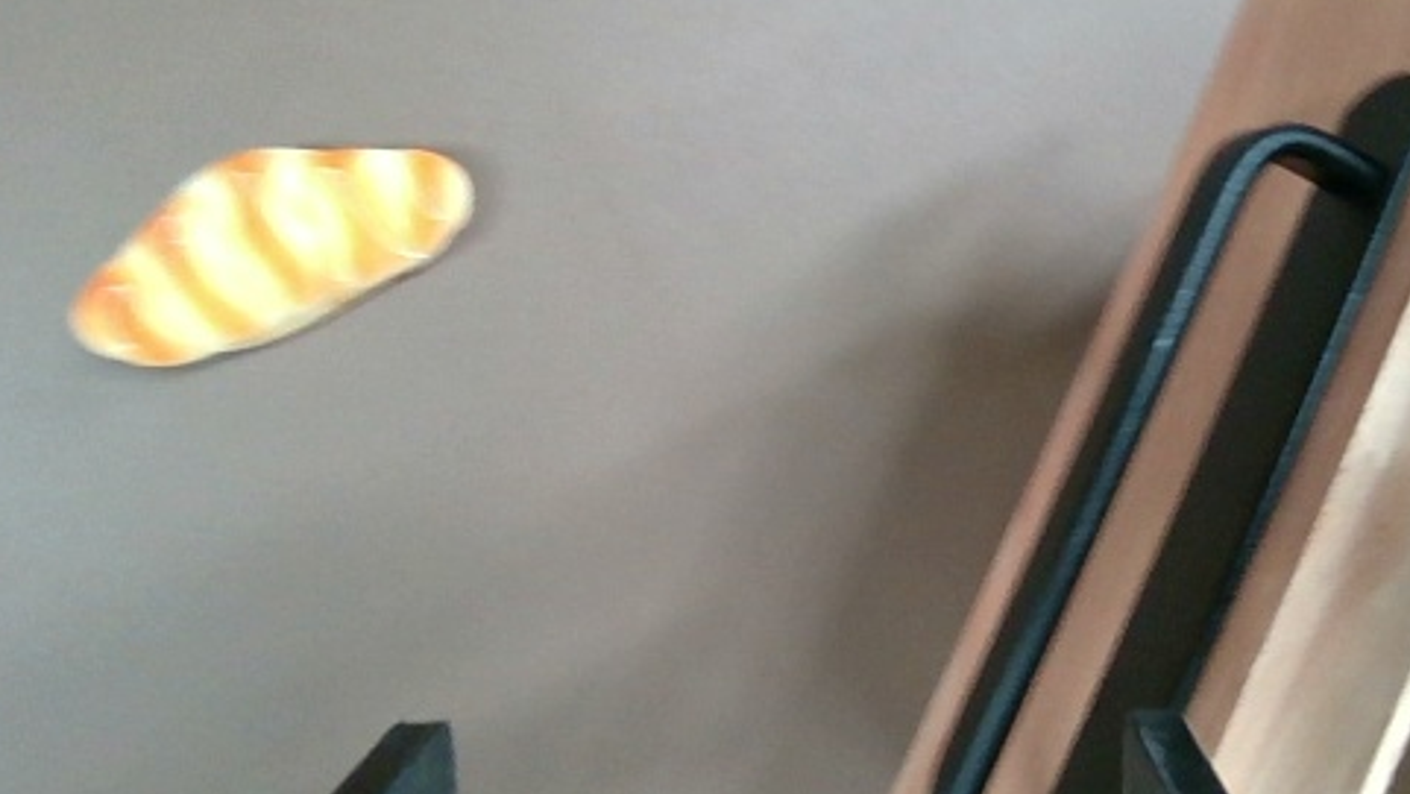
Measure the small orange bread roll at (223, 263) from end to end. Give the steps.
Actual size ≈ 13.4 cm
Edge pixels: (78, 336), (440, 155)
Size in pixels = √((440 - 78)² + (336 - 155)²) = 405 px
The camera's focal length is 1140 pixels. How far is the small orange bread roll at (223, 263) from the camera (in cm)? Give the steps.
Depth = focal length × actual size / size in pixels = 1140 × 13.4 / 405 = 37.7 cm
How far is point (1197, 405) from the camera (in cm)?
25.2
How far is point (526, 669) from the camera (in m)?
0.45
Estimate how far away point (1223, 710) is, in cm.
20.7
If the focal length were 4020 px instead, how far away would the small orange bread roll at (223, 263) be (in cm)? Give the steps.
Depth = focal length × actual size / size in pixels = 4020 × 13.4 / 405 = 133.0 cm
